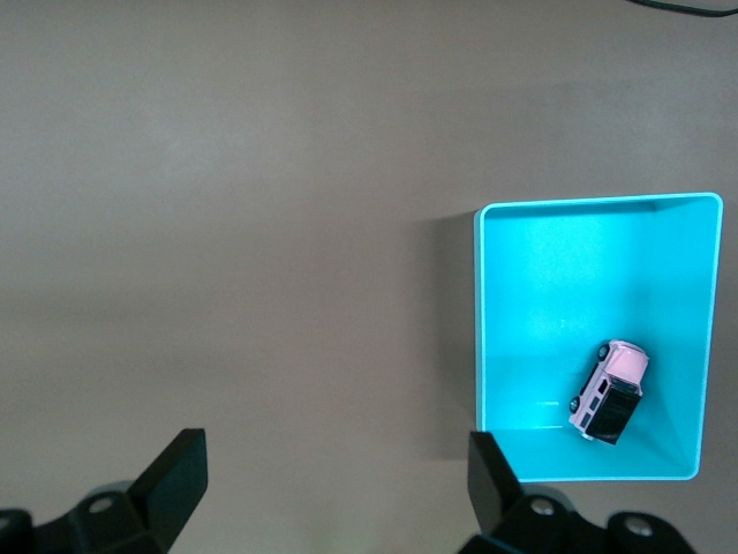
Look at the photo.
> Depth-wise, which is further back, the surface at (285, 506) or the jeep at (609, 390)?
The surface at (285, 506)
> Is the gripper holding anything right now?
No, the gripper is open and isn't holding anything.
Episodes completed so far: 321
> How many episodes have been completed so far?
321 episodes
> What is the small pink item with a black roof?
A toy car
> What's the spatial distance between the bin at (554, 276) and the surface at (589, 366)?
0.133 m
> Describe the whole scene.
A bright blue plastic bin sits on a plain grey-brown surface, with a small pink and black toy vehicle inside it. Two black gripper fingers reach in from the bottom edge, and a bit of dark cable shows at the top right corner.
